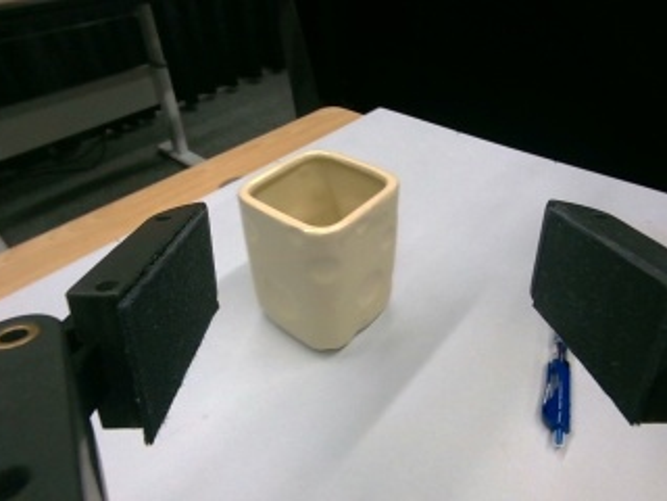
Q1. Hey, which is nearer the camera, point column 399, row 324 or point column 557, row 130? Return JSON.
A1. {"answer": "point column 399, row 324"}

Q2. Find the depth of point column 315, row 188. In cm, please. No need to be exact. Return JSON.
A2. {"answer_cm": 33}

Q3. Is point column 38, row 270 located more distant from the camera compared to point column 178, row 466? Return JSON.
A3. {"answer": true}

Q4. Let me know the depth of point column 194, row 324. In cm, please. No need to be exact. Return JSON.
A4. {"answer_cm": 10}

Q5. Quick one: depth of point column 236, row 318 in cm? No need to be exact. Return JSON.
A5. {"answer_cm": 35}

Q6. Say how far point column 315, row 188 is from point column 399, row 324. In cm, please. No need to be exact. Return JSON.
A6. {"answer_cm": 12}

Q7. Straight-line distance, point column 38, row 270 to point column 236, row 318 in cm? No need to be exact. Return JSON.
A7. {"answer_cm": 22}

